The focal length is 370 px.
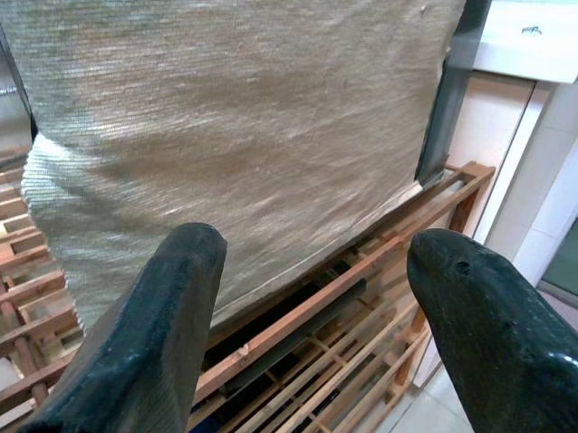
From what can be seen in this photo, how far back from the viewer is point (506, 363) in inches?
2.42

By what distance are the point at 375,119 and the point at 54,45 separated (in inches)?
8.38

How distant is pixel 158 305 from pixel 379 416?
2.991 feet

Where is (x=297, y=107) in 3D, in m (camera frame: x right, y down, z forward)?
(0.005, -0.065, 0.214)

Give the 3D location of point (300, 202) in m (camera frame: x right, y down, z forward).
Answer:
(0.008, -0.010, 0.256)

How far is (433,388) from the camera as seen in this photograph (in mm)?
910

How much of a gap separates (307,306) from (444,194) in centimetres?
28.6

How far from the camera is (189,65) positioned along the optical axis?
0.158 meters

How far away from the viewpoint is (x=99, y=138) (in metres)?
0.149

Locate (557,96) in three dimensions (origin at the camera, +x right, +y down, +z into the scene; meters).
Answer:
(0.365, -0.163, 0.489)

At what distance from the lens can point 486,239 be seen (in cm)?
60.2

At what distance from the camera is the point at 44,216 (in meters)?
0.158

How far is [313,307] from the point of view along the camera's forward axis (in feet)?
0.995

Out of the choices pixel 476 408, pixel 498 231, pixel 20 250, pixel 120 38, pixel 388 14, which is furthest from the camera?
pixel 498 231

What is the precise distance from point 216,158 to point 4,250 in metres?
0.272

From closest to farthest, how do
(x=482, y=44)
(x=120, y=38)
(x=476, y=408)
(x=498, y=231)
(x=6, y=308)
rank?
(x=476, y=408), (x=120, y=38), (x=6, y=308), (x=482, y=44), (x=498, y=231)

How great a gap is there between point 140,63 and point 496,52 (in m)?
0.489

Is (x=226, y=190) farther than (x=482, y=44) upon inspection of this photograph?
No

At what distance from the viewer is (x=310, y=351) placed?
1.630ft

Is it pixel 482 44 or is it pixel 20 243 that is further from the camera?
pixel 482 44

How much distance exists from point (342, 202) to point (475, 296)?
9.05 inches

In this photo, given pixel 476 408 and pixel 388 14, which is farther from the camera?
pixel 388 14

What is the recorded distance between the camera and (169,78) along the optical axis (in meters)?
0.155
